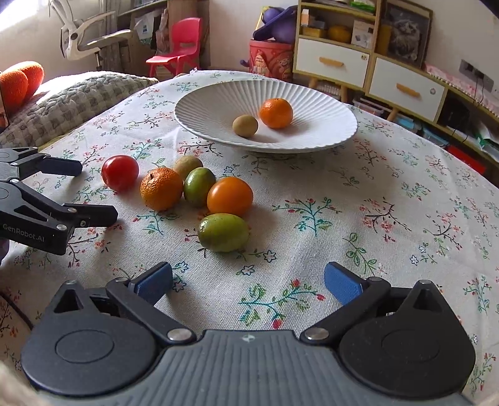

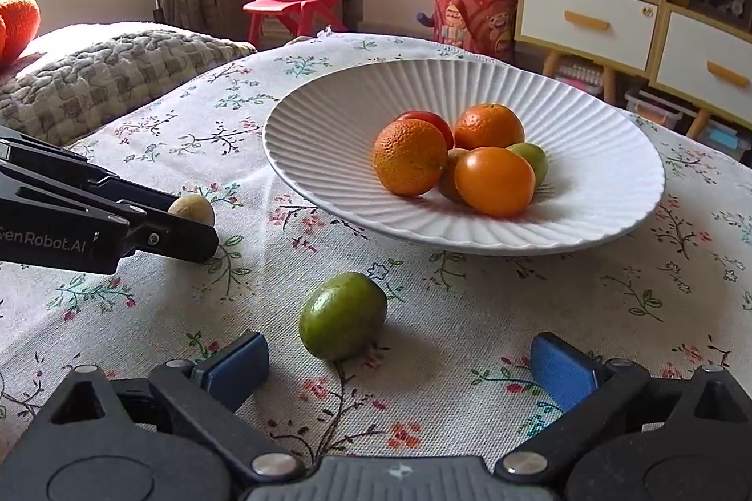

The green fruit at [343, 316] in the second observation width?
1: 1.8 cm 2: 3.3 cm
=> 2: 3.3 cm
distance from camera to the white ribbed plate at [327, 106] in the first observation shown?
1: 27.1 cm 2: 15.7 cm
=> 1: 27.1 cm
